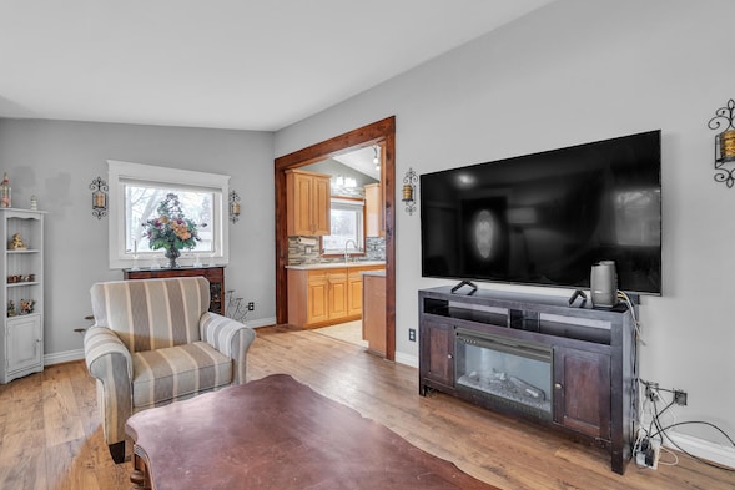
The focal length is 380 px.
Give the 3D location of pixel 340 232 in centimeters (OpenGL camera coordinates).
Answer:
(-49, 22, -662)

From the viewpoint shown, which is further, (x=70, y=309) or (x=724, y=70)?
(x=70, y=309)

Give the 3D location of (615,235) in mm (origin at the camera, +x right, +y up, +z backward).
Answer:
(1432, 58, -2231)

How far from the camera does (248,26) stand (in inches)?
102

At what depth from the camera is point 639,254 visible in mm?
2151

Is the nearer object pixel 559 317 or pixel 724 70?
pixel 724 70

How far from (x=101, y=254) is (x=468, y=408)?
402cm

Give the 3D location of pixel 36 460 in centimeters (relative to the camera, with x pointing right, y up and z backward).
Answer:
(-183, -120, -208)

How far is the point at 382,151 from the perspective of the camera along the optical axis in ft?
13.9

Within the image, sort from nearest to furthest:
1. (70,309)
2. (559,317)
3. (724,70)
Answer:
(724,70), (559,317), (70,309)

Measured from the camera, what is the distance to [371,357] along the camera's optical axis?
13.0 ft

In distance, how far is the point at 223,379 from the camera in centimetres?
240

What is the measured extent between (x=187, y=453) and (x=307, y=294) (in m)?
3.76

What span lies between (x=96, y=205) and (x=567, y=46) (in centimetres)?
457

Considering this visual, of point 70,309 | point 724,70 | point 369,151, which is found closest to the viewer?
point 724,70

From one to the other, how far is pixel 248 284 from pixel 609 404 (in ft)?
14.3

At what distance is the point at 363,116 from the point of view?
13.4 ft

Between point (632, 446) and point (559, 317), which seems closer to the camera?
point (632, 446)

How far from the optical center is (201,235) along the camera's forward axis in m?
4.95

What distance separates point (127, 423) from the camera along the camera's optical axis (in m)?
1.60

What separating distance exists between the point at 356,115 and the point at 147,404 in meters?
3.29

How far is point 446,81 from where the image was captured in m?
3.31

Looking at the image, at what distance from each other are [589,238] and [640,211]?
0.30 meters
